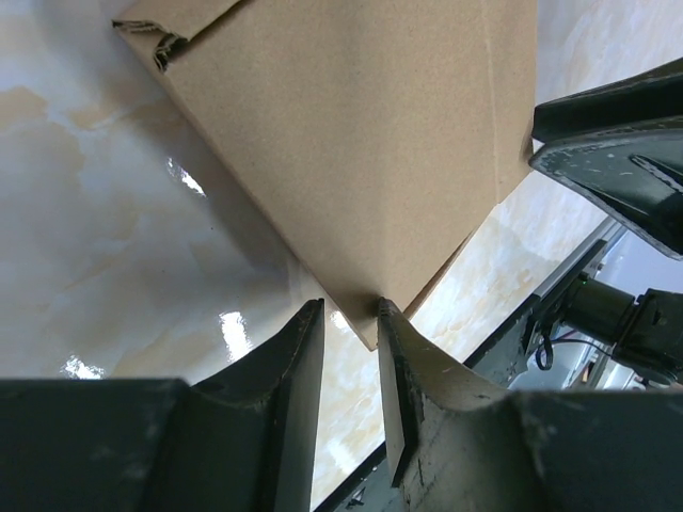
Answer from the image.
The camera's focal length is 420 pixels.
distance from camera to the point at (573,114)?
About 177 millimetres

Please tell me the depth of the point at (636,366) as seen from the camera.
About 414 millimetres

Determine whether the point at (45,41) or the point at (156,337) is closer to the camera.
The point at (45,41)

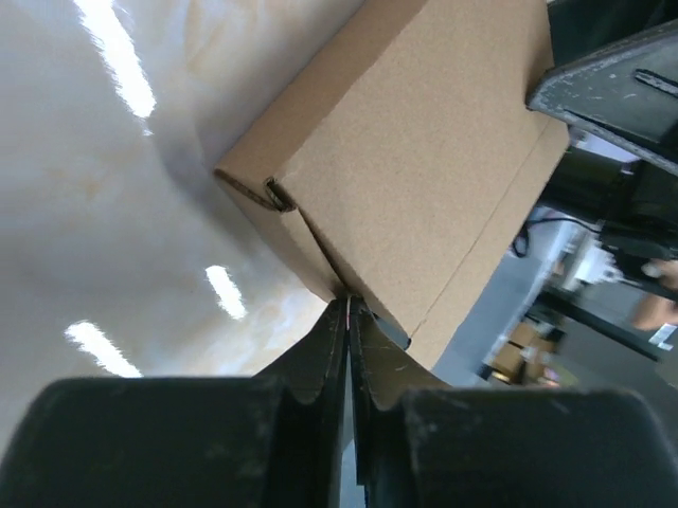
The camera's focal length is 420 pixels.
distance from camera to the point at (657,458)?
About 30 millimetres

Please tell me the depth of the point at (363,139) as seen from the camera.
About 108 millimetres

Determine whether the point at (181,174) or the point at (521,115) is closer to the camera.
The point at (181,174)

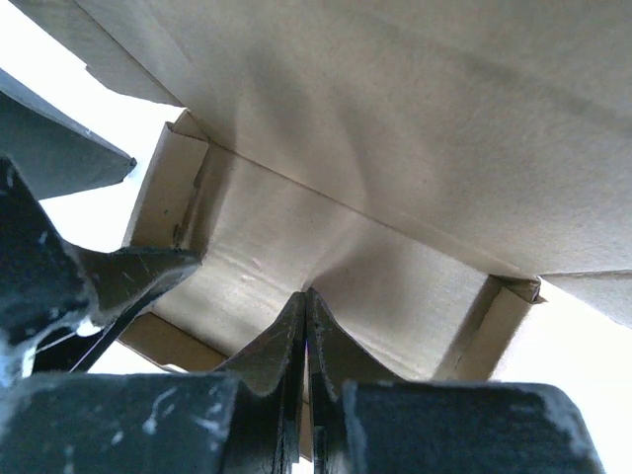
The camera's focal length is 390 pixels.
distance from camera to the point at (218,415)?
About 31 millimetres

Please tell me the depth of the point at (461,247) as seen from the camera.
About 125 millimetres

Determine whether the point at (386,319) or the point at (335,369) is closer to the camera.
The point at (335,369)

